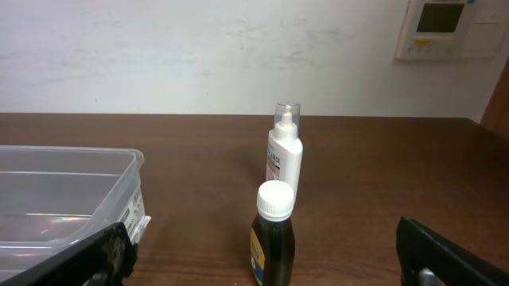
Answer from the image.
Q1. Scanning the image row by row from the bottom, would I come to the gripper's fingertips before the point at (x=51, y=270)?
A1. no

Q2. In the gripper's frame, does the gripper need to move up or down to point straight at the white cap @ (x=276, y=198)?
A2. down

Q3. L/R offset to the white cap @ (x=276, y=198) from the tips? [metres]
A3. 0.018 to the right

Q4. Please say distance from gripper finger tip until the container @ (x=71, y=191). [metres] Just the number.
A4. 0.338

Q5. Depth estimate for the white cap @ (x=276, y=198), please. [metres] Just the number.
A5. 0.202

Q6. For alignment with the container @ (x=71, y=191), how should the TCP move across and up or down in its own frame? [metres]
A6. 0.238 to the left; 0.127 down

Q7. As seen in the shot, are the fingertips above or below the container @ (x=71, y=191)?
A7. below

